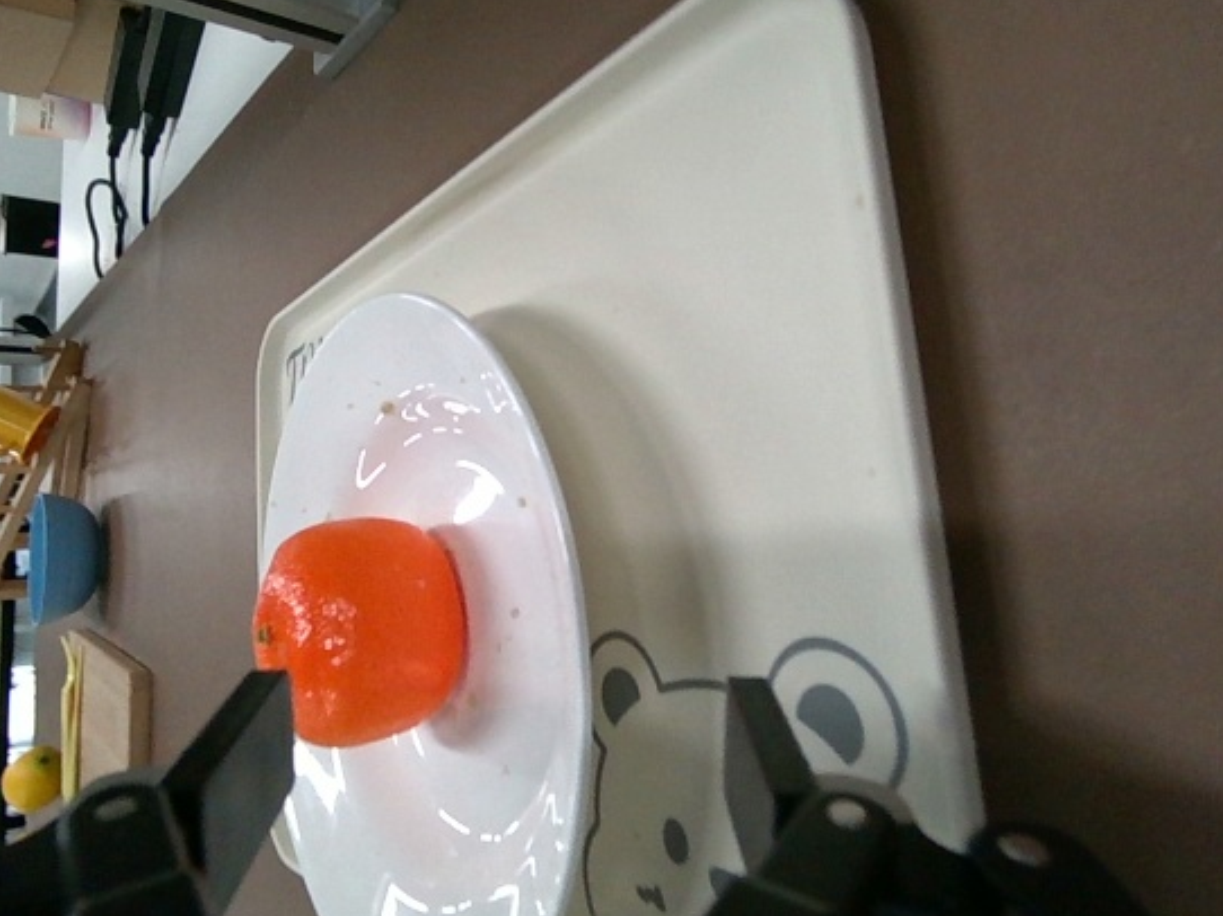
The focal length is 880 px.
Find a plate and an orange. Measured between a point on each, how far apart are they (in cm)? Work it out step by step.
Plate: at (420, 411), depth ≈ 25.9 cm
Orange: at (362, 630), depth ≈ 23.6 cm
Difference in the image plane ≈ 6.0 cm
Depth difference = 25.9 − 23.6 = 2.3 cm
Distance = √(difference in the image plane² + depth difference²) = √(6.0² + 2.3²) = 6.4 cm
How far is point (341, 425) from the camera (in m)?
0.289
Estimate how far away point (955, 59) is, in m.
0.171
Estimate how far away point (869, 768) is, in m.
0.176
